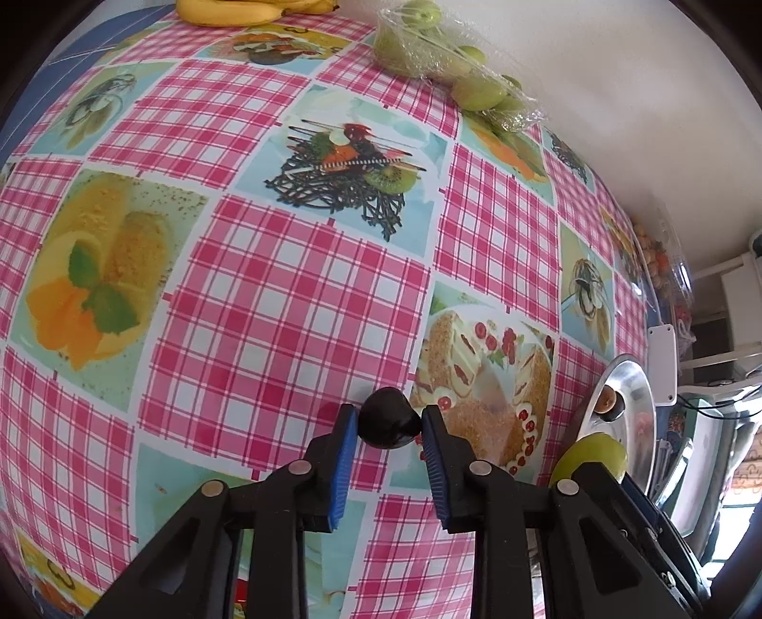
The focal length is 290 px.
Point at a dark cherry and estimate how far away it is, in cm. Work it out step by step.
Pixel: (387, 424)
Endpoints: (369, 397), (403, 446)
Span in the image = √((403 − 369)² + (446 − 397)²) = 60 px
Physical span ≈ 2.8 cm
Depth = focal length × physical span ÷ span in the image = 290 × 2.8 ÷ 60 = 13.5 cm
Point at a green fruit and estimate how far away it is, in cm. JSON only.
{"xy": [393, 179], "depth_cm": 16.5}
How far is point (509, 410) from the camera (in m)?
0.172
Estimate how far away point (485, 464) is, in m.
0.079
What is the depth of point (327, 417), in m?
0.130
